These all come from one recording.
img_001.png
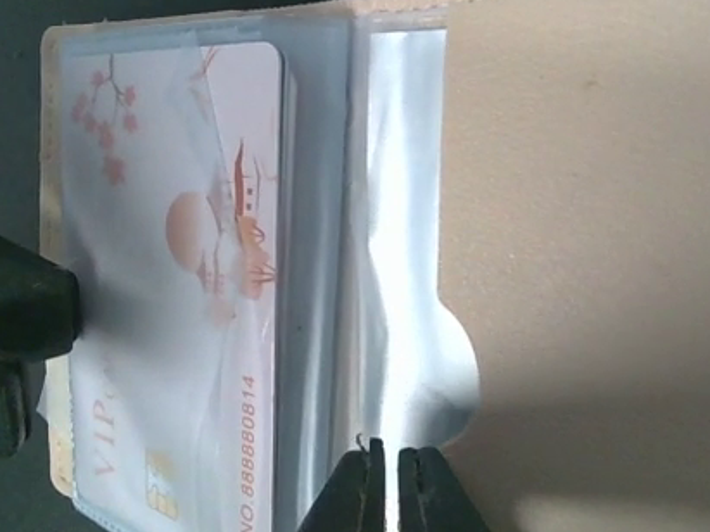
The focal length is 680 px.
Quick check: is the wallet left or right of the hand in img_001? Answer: right
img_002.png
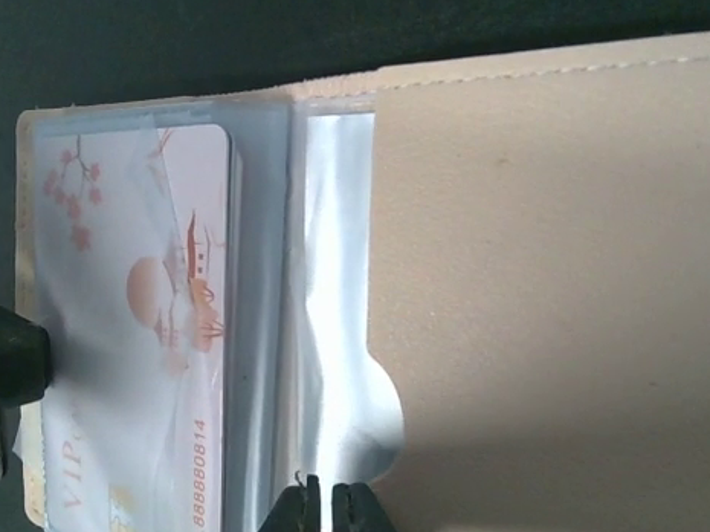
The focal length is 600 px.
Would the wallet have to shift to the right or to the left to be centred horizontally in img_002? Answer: left
